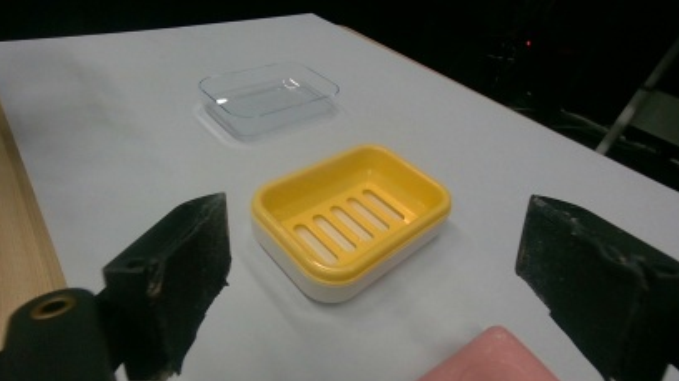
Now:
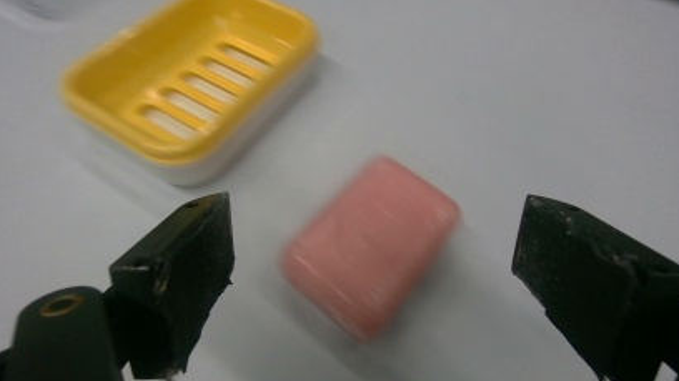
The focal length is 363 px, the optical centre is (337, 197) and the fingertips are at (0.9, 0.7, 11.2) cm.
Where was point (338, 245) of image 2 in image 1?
out of view
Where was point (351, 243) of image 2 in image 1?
out of view
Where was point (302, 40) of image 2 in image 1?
[436, 205]
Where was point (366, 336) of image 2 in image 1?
out of view
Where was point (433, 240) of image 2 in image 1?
out of view
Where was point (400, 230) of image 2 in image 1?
out of view
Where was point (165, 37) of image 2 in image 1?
[330, 177]
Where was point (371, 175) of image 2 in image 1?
[487, 341]
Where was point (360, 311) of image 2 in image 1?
out of view
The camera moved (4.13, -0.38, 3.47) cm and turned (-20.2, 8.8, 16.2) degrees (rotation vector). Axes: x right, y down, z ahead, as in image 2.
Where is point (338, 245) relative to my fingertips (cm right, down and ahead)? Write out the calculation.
Same point in image 1: out of view, so can't triangulate
Estimated depth ≈ 15.4 cm
Right of the camera = (x - centre x) · depth / focal length = (338 - 337) · 15.4 / 363 = 0.0 cm
Down from the camera = (y - centre y) · depth / focal length = (245 - 197) · 15.4 / 363 = 2.0 cm
Offset = (right, down, depth) - fingertips = (0.0, 2.0, 15.4) - (0.9, 0.7, 11.2) = (-0.9, 1.3, 4.2) cm
Would the fingertips close on that exact spot? no
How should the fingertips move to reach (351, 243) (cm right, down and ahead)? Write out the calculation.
Same point in image 1: out of view, so can't triangulate
Estimated depth ≈ 15.5 cm
Right of the camera = (x - centre x) · depth / focal length = (351 - 337) · 15.5 / 363 = 0.6 cm
Down from the camera = (y - centre y) · depth / focal length = (243 - 197) · 15.5 / 363 = 2.0 cm
Offset = (right, down, depth) - fingertips = (0.6, 2.0, 15.5) - (0.9, 0.7, 11.2) = (-0.3, 1.3, 4.3) cm
Would the fingertips close on that exact spot? no
